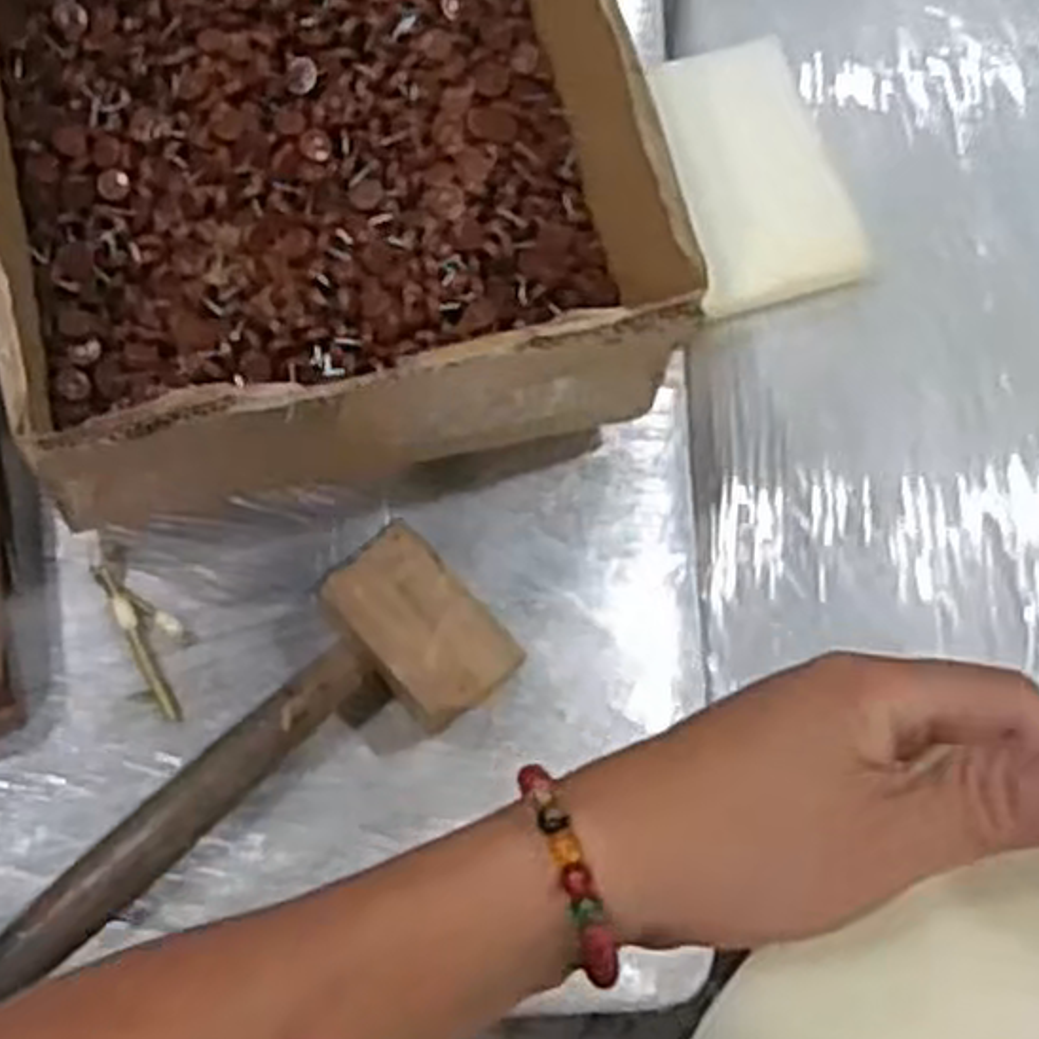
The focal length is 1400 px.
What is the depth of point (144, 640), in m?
0.657
